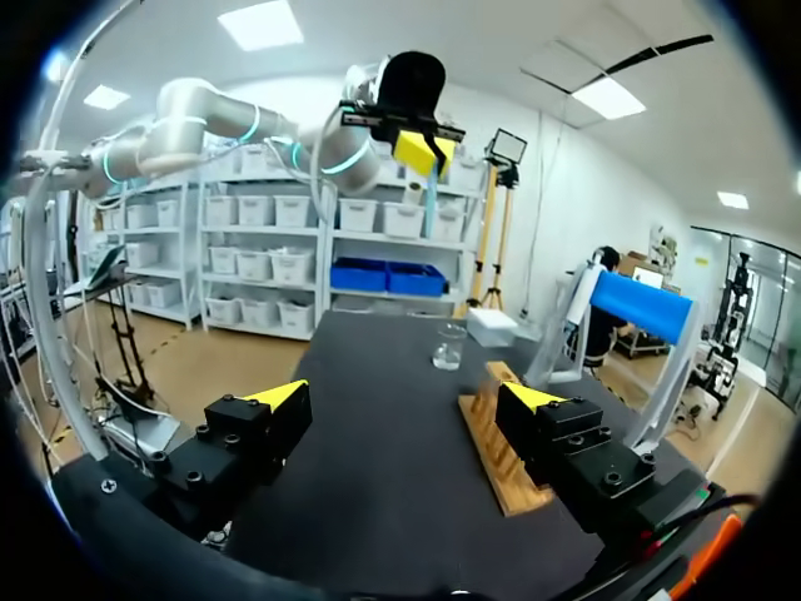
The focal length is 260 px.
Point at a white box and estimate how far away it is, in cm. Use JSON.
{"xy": [357, 212], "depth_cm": 186.1}
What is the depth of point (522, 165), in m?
2.34
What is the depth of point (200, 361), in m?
1.51
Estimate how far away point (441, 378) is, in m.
0.51
